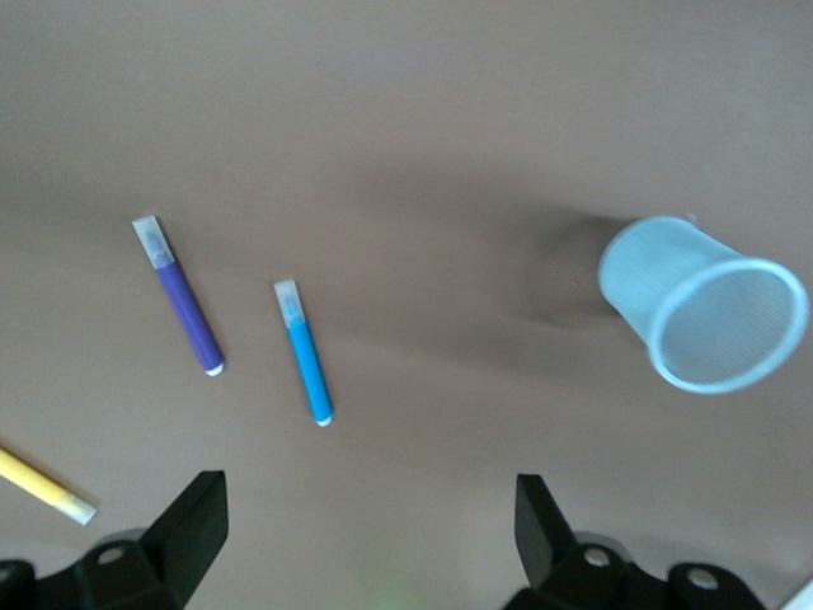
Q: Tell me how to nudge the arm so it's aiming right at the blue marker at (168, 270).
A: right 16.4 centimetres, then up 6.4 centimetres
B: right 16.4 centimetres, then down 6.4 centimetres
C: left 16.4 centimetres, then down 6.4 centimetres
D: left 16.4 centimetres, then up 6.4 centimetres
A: D: left 16.4 centimetres, then up 6.4 centimetres
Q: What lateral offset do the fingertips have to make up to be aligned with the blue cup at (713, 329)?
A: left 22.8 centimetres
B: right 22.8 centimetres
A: B: right 22.8 centimetres
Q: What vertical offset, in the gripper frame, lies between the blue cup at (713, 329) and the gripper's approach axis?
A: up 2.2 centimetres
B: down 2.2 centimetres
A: A: up 2.2 centimetres
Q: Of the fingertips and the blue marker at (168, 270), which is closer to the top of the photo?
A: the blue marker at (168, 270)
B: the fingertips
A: A: the blue marker at (168, 270)
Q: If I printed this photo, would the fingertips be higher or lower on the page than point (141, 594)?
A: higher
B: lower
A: A: higher
